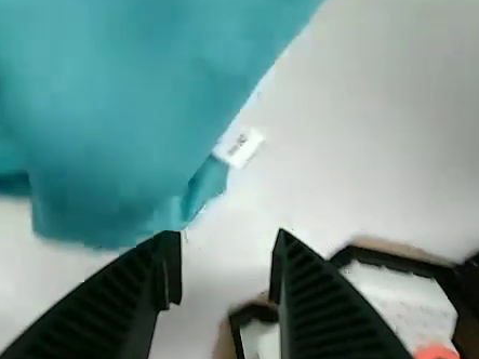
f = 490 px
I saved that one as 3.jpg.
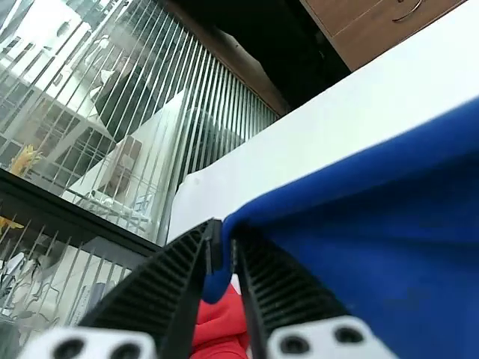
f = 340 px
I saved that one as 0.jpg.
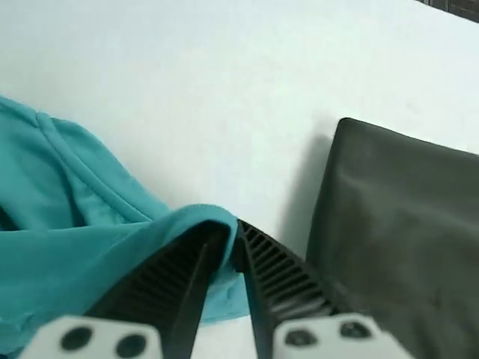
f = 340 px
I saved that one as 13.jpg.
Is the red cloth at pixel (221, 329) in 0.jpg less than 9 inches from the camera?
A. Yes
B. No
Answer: B
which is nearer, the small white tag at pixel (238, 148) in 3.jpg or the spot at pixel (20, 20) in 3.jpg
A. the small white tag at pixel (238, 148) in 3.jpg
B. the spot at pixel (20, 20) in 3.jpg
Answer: B
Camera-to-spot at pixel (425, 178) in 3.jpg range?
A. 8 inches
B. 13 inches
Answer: A
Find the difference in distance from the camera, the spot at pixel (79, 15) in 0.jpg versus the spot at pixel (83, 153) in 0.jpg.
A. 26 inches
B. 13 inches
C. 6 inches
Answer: C
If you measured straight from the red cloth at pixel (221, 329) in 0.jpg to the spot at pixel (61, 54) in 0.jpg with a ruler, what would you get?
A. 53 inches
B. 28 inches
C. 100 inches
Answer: B
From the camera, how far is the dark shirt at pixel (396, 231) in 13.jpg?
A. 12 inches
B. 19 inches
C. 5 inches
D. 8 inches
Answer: D
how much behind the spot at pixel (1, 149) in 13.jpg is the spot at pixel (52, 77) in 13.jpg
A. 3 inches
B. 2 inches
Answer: B
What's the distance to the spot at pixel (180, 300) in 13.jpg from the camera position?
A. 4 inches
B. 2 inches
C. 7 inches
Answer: A
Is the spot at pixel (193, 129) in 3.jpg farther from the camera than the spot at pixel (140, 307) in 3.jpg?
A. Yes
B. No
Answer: A
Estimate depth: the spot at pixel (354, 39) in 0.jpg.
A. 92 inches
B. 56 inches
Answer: B
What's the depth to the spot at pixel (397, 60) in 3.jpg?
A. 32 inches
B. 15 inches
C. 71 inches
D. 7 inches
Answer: D
